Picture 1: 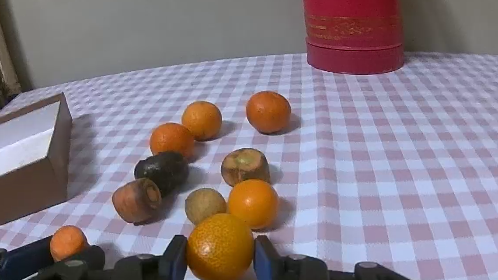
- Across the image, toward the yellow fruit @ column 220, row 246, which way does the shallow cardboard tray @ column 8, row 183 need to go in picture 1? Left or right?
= right
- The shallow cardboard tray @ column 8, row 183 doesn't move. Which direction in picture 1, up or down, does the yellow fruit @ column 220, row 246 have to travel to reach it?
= up
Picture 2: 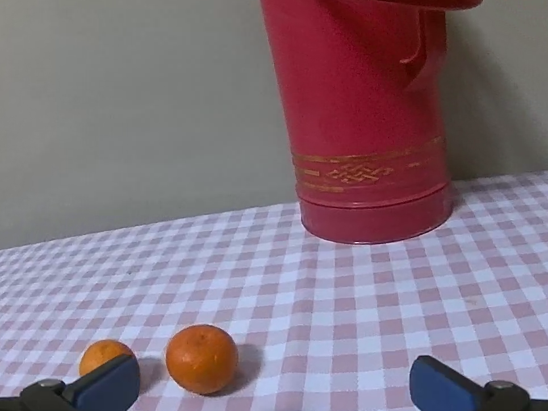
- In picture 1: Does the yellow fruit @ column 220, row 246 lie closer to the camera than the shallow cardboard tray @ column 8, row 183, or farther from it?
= closer
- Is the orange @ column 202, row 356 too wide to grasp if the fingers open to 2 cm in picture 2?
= Yes
